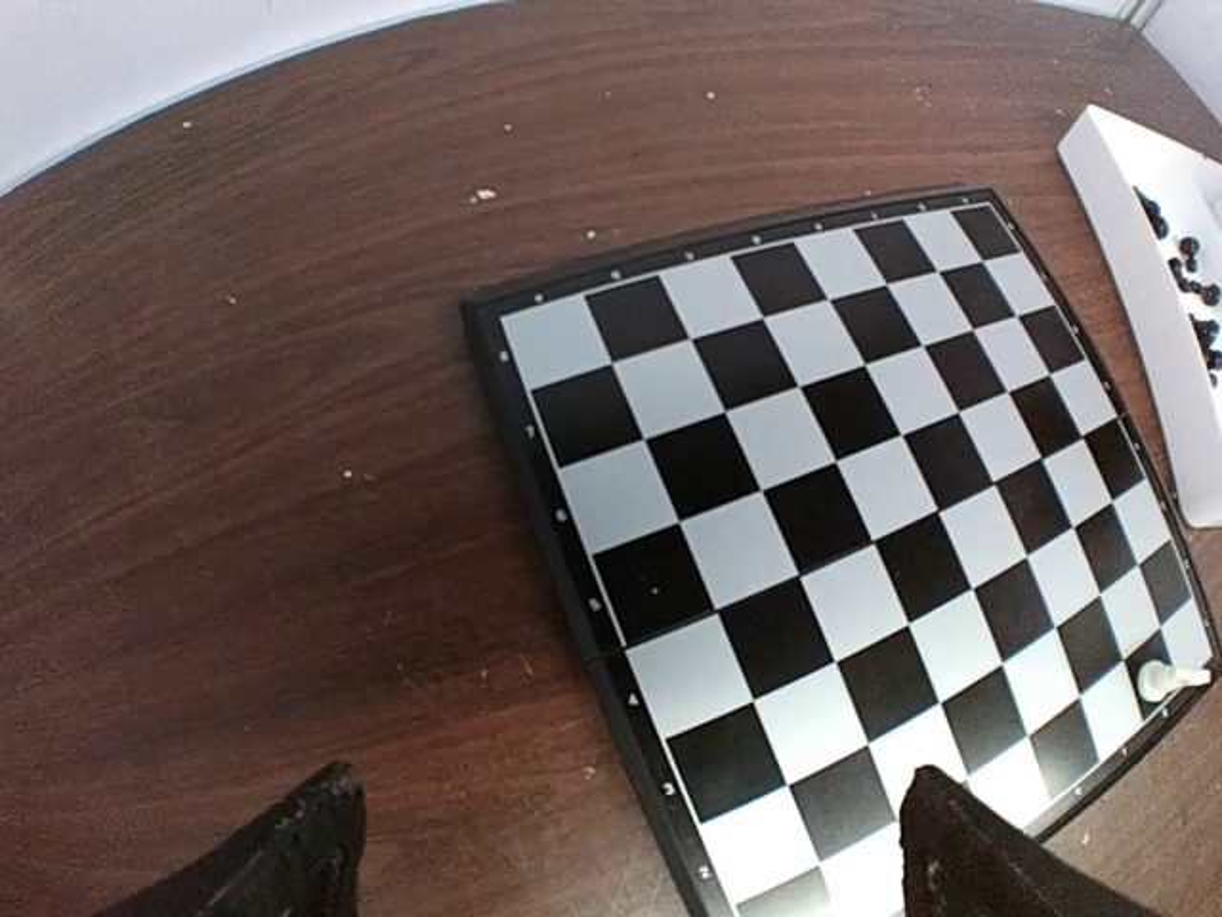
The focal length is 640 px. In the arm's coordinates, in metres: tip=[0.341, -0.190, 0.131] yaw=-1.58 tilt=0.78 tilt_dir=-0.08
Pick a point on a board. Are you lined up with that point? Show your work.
Board: at (854, 516)
Where the gripper would land if lowered straight down: (610, 752)
Offset right in the image ≈ 0.085 m
Offset up in the image ≈ 0.080 m
Image right, in the arm's axes = (cos(yaw), sin(yaw)) = (cos(-1.58), sin(-1.58)) = (-0.009, -1.000)
Image up, in the arm's axes = (-sin(yaw), cos(yaw)) = (1.000, -0.009)
Move = offset right × image right + offset up × image up = 0.085 × (-0.009, -1.000) + 0.080 × (1.000, -0.009) = (0.079, -0.086) m
New position = tip + move = (0.341, -0.190) + (0.079, -0.086) = (0.420, -0.276) m
Distance to move = √(0.079² + (-0.086)²) = 0.117 m
Lined up (within 0.02 m)? 0.117 ≥ 0.02, so no
